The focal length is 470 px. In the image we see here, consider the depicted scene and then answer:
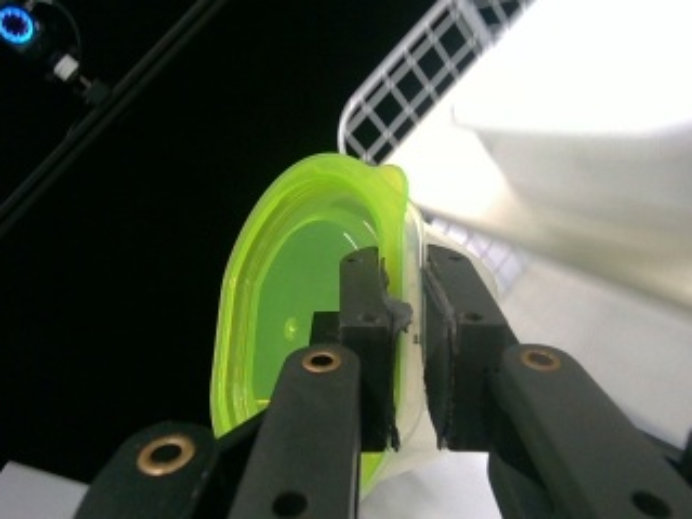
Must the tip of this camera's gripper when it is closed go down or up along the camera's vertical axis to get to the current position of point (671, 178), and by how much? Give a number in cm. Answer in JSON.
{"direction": "up", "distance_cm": 3.0}

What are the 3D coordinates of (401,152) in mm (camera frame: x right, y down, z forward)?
(43, -82, 360)

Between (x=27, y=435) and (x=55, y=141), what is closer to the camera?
(x=55, y=141)

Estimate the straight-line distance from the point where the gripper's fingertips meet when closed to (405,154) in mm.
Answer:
257

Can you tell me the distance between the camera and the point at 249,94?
1074mm

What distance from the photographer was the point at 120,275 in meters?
1.092

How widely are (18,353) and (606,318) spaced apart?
1.193 m

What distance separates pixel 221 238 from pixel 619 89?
1081 mm

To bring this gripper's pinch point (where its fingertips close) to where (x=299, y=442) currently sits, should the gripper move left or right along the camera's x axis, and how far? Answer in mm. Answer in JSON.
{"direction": "left", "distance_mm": 18}

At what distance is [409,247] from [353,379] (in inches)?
2.00

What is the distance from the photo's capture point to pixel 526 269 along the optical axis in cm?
45.1

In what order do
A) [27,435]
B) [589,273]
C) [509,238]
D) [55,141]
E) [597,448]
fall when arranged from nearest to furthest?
[597,448]
[589,273]
[509,238]
[55,141]
[27,435]

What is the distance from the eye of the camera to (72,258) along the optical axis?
1047 millimetres

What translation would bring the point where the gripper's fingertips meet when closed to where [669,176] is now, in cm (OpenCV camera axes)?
(8.3, -3.1, 2.2)

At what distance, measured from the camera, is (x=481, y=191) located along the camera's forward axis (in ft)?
0.853

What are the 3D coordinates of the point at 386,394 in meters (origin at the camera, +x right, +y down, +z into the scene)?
(0.007, 0.024, 0.082)

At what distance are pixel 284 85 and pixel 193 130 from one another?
0.232 meters

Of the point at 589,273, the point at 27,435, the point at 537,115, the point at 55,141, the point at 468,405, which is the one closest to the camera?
the point at 468,405

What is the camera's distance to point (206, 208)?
111.6 cm

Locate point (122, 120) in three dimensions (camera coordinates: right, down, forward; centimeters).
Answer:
(-47.0, -29.4, 100.1)

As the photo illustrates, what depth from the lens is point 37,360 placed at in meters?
1.095

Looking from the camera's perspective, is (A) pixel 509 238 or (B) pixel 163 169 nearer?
(A) pixel 509 238

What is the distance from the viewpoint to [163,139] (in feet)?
3.408

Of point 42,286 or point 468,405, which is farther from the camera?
point 42,286

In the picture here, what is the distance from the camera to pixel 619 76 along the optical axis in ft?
0.478

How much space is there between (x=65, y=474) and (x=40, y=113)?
2.969 ft
